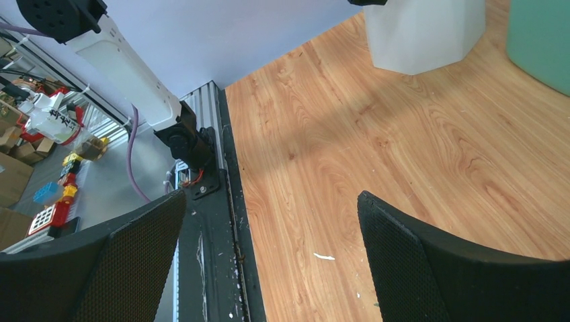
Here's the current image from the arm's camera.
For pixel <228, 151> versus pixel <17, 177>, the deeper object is pixel <17, 177>.
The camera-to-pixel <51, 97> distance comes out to 33.5 inches.
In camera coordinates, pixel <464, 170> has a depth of 16.3 inches.
